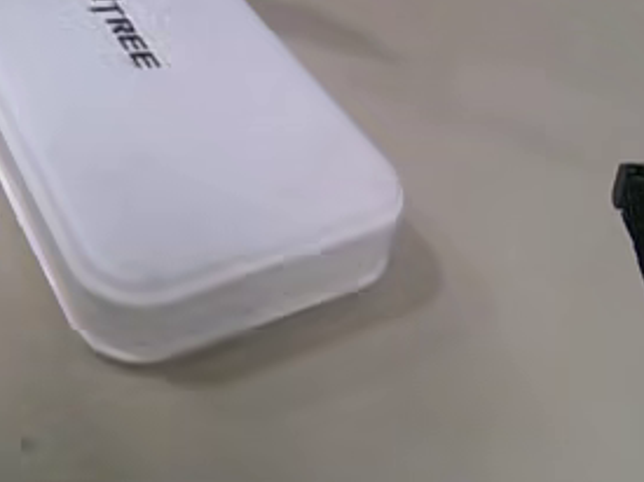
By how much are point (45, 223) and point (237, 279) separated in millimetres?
46

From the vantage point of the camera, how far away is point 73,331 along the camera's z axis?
0.214 metres

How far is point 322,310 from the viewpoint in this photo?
0.233 meters

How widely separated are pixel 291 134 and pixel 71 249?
70 mm

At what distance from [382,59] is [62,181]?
140mm

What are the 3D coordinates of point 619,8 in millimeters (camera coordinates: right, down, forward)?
(119, -94, 376)

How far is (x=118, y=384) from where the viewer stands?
20.7cm

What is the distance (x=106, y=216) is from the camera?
0.686 ft

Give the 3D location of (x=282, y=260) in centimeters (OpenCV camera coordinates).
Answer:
(-1.0, 0.4, 21.4)

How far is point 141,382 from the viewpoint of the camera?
0.209 meters

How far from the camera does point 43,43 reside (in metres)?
0.254

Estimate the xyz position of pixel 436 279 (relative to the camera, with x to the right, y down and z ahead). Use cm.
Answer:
(2.9, 1.0, 24.6)

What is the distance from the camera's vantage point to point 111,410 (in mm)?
202

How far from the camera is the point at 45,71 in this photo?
0.802ft

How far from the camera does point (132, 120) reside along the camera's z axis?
0.236m
